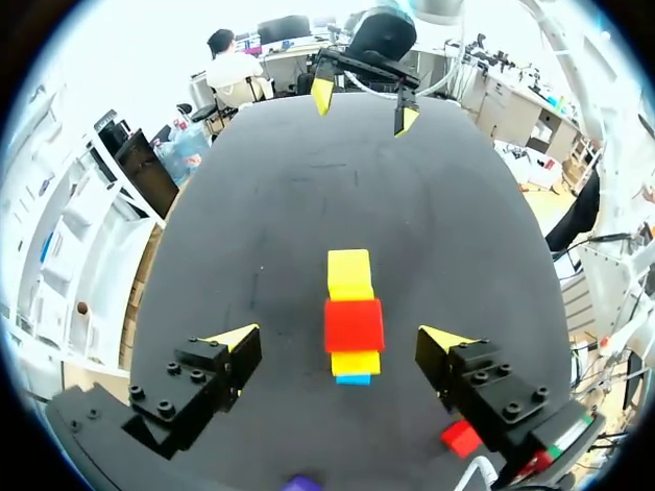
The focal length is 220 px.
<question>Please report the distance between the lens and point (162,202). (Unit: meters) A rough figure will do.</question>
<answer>1.38 m.</answer>
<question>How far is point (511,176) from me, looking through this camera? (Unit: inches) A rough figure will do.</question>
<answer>13 in.</answer>
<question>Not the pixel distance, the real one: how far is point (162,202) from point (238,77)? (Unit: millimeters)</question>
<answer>1179 mm.</answer>
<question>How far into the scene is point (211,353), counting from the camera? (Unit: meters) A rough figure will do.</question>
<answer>0.06 m.</answer>
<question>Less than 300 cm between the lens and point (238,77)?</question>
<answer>Yes.</answer>
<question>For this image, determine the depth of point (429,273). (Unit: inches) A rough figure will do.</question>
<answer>10 in.</answer>
